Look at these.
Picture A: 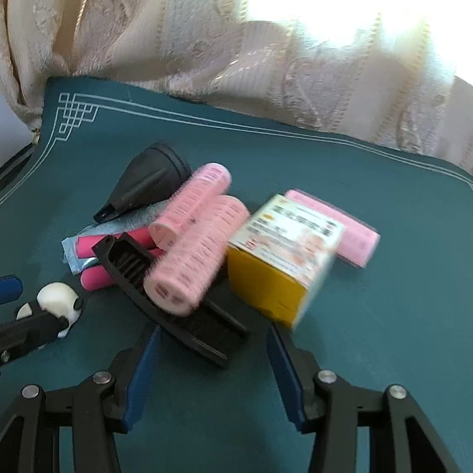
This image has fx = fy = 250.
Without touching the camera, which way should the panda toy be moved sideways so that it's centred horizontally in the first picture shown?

right

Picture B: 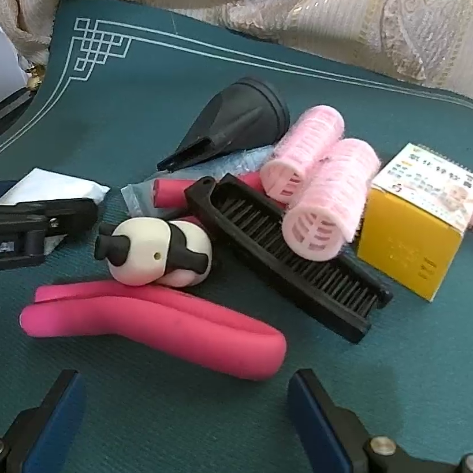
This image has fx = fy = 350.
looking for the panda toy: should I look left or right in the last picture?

left

